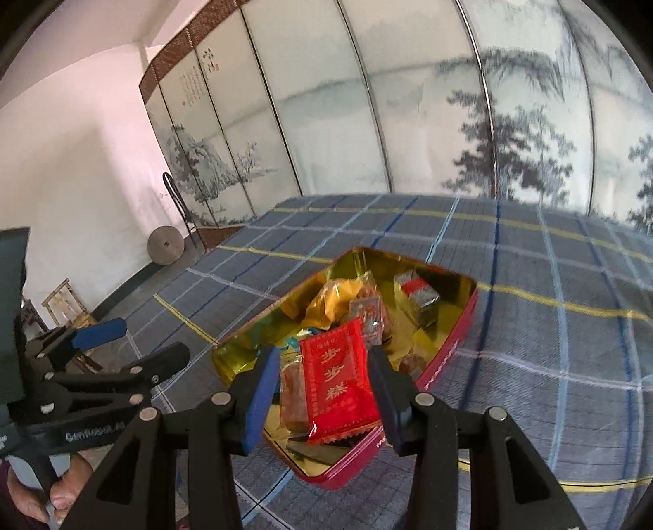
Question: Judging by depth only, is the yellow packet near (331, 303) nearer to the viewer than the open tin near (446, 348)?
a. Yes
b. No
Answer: b

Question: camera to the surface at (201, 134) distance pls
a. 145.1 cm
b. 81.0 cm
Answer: a

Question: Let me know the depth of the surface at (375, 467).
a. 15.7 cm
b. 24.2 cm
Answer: a

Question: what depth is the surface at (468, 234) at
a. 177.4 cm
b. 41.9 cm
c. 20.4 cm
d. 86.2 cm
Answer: b

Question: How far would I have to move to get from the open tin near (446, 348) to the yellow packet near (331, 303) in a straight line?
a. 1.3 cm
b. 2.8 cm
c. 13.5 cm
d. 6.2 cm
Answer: c

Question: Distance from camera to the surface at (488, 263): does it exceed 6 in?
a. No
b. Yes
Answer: b

